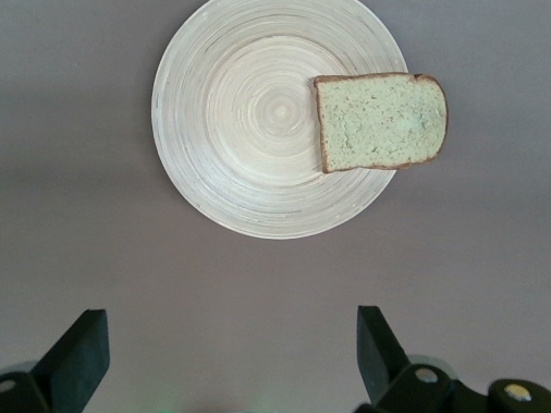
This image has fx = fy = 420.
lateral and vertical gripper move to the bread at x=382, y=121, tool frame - right by 14.8cm, up by 7.4cm
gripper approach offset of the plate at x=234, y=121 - 35.7cm
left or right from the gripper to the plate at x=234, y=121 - left
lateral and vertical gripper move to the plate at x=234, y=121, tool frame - left by 2.3cm, up by 7.3cm
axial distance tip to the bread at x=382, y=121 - 32.4cm
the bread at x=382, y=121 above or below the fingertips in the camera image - above
